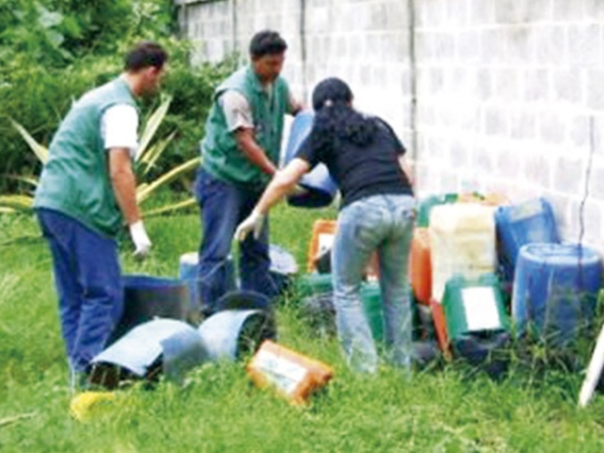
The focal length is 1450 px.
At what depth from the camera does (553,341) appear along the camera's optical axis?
24.9 feet

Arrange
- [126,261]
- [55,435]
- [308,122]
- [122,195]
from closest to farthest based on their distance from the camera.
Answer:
[55,435], [122,195], [308,122], [126,261]

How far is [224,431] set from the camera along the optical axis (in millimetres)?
6273

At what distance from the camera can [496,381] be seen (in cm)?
750

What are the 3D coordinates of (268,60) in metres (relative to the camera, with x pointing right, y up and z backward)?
(-0.21, 1.04, -9.06)

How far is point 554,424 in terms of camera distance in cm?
695

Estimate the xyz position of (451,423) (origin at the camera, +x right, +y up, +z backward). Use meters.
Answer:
(0.69, -0.92, -6.71)

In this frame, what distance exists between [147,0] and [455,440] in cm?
1215

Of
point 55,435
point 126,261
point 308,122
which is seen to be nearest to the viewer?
point 55,435

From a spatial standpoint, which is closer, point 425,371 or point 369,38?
point 425,371

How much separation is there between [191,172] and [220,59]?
270cm

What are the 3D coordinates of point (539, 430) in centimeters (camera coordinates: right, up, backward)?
(109, -94, -664)

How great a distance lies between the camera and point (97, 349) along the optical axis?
7.64m

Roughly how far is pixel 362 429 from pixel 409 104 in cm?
499

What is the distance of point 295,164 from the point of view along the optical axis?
7662 mm

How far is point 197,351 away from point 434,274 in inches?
78.7

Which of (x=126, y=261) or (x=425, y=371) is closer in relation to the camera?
(x=425, y=371)

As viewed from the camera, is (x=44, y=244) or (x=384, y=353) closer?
(x=384, y=353)

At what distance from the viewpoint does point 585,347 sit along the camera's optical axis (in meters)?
7.63

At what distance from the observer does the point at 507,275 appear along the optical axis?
8.53 meters

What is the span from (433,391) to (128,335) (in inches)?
62.1

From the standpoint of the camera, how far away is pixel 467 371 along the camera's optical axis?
25.1 ft

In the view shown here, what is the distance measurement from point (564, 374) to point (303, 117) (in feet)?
9.25
